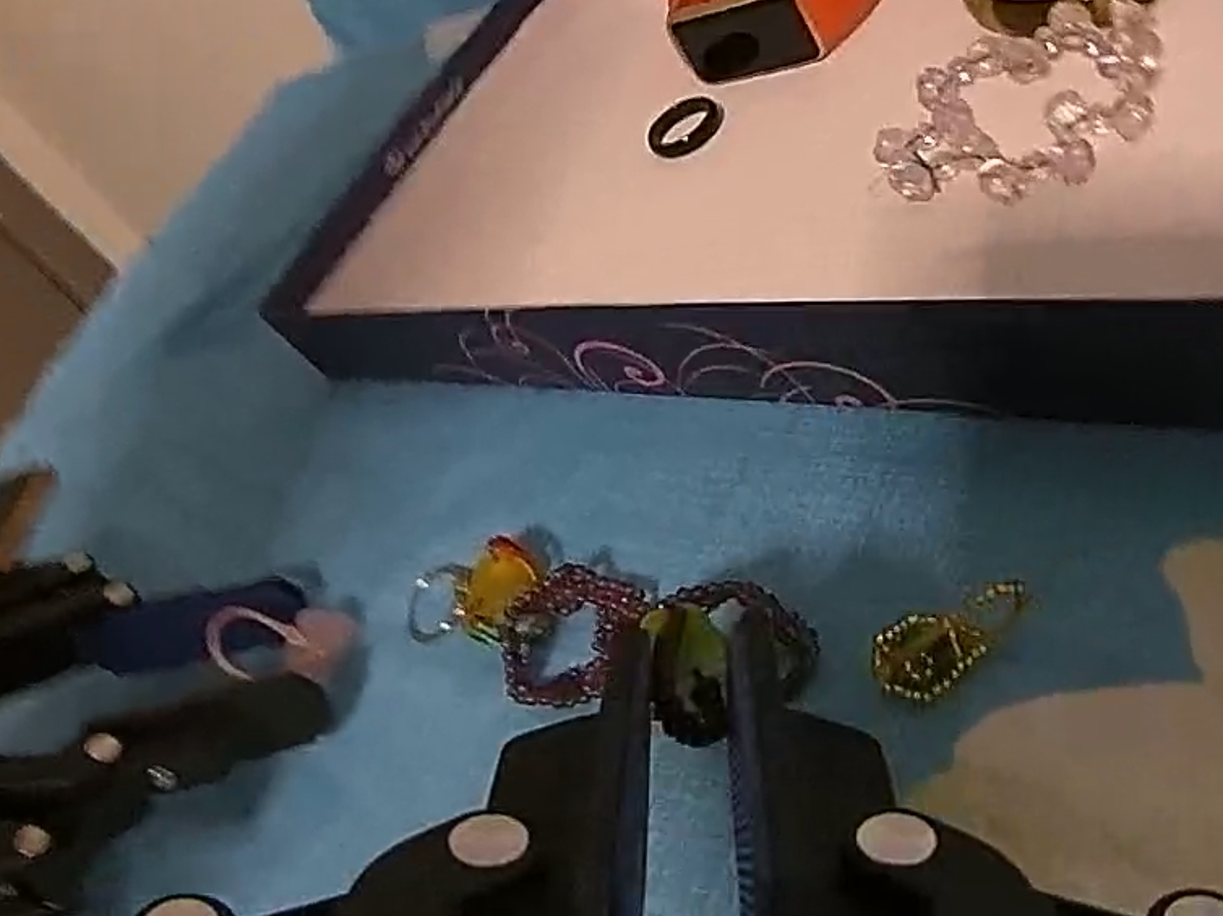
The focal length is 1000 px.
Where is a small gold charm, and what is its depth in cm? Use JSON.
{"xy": [931, 649], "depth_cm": 14.5}
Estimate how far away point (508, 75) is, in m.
0.346
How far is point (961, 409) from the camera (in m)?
0.168
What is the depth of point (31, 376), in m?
1.193
